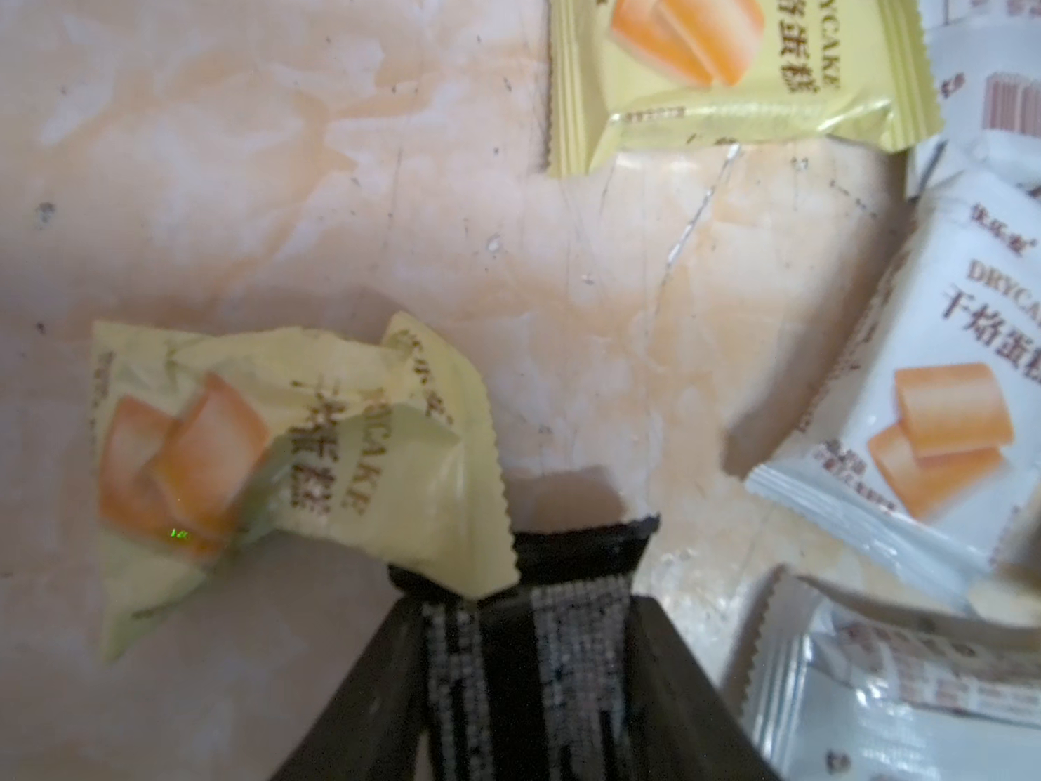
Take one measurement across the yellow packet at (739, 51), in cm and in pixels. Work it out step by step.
Real size: about 8.0 cm
Opposite edges: (552, 57), (924, 46)
Size in the image = sqrt((924 - 552)^2 + (57 - 46)^2) = 372 px
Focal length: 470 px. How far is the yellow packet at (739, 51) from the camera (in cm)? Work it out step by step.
Depth = focal length * real size / size in the image = 470 * 8.0 / 372 = 10.1 cm
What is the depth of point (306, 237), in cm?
10.1
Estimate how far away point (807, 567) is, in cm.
11.0
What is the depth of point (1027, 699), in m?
0.096
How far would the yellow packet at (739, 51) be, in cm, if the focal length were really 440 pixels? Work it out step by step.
Depth = focal length * real size / size in the image = 440 * 8.0 / 372 = 9.5 cm
